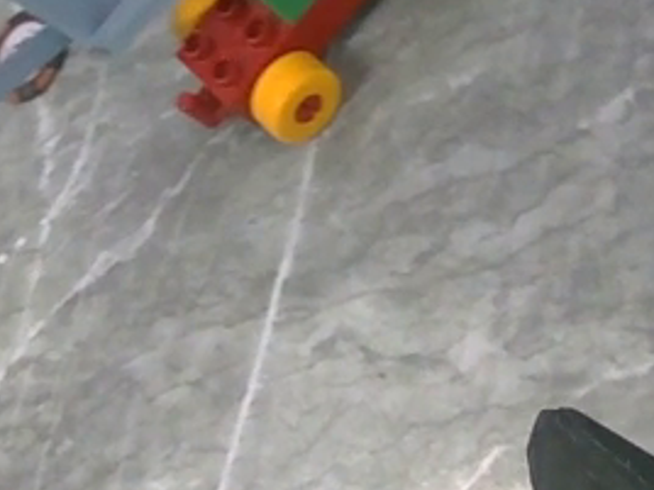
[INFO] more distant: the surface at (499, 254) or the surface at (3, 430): The surface at (3, 430).
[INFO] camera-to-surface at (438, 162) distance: 325 mm.
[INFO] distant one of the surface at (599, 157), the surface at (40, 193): The surface at (40, 193).
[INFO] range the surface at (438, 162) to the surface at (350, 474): 97 mm.
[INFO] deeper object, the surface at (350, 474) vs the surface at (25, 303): The surface at (25, 303).
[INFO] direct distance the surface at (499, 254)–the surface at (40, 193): 184 mm.
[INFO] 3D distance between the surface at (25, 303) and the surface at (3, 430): 47 mm.
